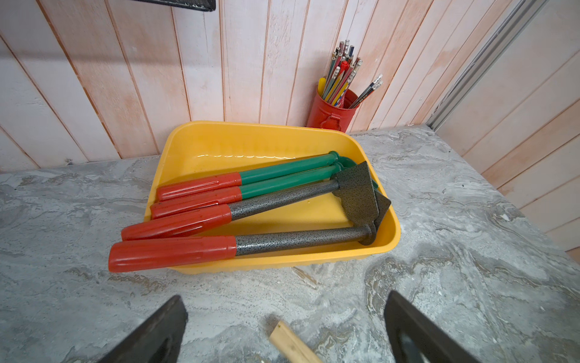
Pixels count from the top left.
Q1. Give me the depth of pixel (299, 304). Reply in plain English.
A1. It's roughly 28.2 centimetres from the lens.

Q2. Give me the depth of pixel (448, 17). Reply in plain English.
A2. It's roughly 43.1 centimetres from the lens.

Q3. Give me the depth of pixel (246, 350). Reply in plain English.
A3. It's roughly 24.3 centimetres from the lens.

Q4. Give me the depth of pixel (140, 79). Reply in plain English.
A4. It's roughly 31.9 centimetres from the lens.

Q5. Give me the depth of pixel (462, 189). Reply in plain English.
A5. It's roughly 50.0 centimetres from the lens.

